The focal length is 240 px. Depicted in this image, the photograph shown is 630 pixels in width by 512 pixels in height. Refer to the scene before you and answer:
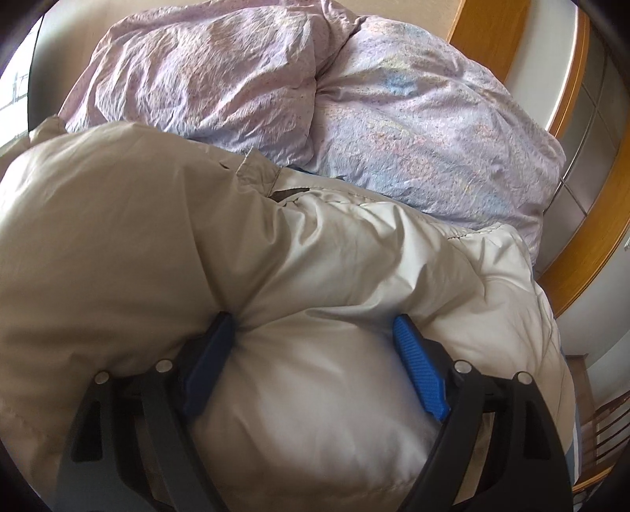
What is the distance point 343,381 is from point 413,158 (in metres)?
0.335

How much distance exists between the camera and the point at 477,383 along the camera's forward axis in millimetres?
60

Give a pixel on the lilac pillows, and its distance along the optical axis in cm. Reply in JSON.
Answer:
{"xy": [315, 99], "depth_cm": 33.3}

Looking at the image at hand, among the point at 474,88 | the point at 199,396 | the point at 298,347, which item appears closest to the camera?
the point at 199,396

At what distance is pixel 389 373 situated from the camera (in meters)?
0.091

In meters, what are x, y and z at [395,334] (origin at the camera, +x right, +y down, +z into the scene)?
(0.040, 0.038, 0.109)

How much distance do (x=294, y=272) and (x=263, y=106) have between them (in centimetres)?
28.2

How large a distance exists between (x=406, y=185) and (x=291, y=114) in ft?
0.657

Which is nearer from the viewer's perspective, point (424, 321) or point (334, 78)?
point (424, 321)

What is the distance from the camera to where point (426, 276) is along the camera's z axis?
0.111m

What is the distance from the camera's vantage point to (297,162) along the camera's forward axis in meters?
0.344

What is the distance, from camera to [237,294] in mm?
108

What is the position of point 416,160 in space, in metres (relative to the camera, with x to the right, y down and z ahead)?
(0.154, -0.146, 0.320)

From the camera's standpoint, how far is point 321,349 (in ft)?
0.324

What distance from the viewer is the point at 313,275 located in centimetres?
11.3

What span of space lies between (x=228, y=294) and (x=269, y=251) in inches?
1.11

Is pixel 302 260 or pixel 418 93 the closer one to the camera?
pixel 302 260

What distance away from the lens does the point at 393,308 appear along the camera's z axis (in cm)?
11.1
